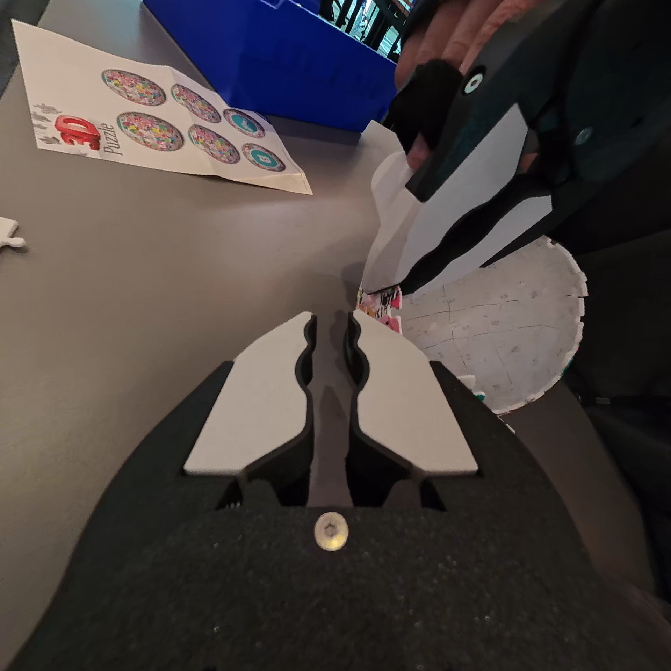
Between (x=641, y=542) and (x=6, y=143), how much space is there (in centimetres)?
61.4

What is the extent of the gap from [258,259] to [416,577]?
213 millimetres

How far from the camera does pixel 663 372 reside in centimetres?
31.2

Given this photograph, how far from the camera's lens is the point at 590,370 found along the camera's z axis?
1.227 ft

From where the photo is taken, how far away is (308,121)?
1.298 ft

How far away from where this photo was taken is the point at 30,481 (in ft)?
0.344

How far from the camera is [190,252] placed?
0.190 metres

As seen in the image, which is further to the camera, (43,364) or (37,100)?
(37,100)

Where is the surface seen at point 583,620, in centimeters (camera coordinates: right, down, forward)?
(3.7, 4.3, 4.2)

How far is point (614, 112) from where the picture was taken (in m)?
0.101

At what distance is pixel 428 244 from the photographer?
0.129 m

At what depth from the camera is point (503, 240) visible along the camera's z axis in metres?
0.140

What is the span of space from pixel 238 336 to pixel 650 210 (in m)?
0.400

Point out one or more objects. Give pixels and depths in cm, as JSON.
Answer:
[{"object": "grey table", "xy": [145, 290], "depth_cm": 16.2}, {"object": "folded instruction sheet", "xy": [152, 120], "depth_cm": 23.7}, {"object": "blue bin", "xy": [290, 62], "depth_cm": 30.3}]

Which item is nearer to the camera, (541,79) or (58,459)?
(541,79)

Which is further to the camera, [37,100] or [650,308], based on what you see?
[650,308]

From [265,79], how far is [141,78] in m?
0.121

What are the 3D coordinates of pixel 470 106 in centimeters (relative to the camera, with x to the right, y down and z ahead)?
(4.4, -7.4, 9.1)
